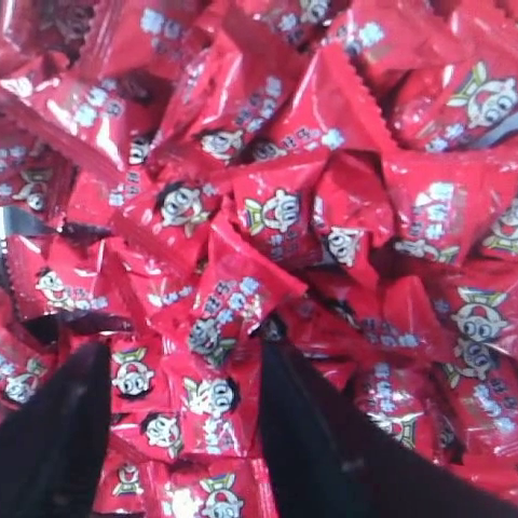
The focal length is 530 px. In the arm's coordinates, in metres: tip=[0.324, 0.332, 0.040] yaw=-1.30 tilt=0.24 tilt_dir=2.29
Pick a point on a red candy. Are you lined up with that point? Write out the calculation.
Red candy: at (448, 196)
Spot straight below the gripper: (201, 329)
Offset right in the picture ≈ 0.055 m
Offset up in the picture ≈ 0.034 m
Picture right, in the arm's axes = (cos(yaw), sin(yaw)) = (cos(-1.30), sin(-1.30)) = (0.267, -0.964)
Picture up, in the arm's axes = (-sin(yaw), cos(yaw)) = (0.964, 0.267)
Move = offset right × picture right + offset up × picture up = 0.055 × (0.267, -0.964) + 0.034 × (0.964, 0.267) = (0.047, -0.044) m
New position = tip + move = (0.324, 0.332) + (0.047, -0.044) = (0.371, 0.288) m
Distance to move = √(0.047² + (-0.044)²) = 0.064 m
Lined up (within 0.02 m)? 0.064 ≥ 0.02, so no
